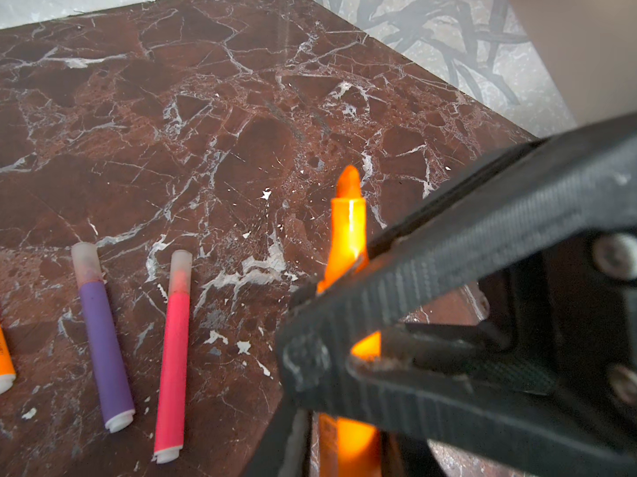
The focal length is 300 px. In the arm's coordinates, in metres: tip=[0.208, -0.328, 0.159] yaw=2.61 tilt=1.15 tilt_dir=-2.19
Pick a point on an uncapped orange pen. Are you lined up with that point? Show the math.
Uncapped orange pen: pixel (348, 223)
Going straight down, the gripper lands at: (299, 430)
Offset right in the picture ~ -0.008 m, after correcting for the viewing angle (in raw pixels, the point is right of the landing spot)
Offset up in the picture ~ 0.022 m
Picture right, in the arm's axes = (cos(yaw), sin(yaw)) = (cos(2.61), sin(2.61)) = (-0.862, 0.507)
Picture up, in the arm's axes = (-sin(yaw), cos(yaw)) = (-0.507, -0.862)
Move = offset right * picture right + offset up * picture up = -0.008 * (-0.862, 0.507) + 0.022 * (-0.507, -0.862) = (-0.004, -0.023) m
Target = tip + move = (0.208, -0.328) + (-0.004, -0.023) = (0.204, -0.351) m
Distance to move = sqrt((-0.004)**2 + (-0.023)**2) = 0.023 m
Lined up (within 0.02 m)? 0.023 >= 0.02, so no
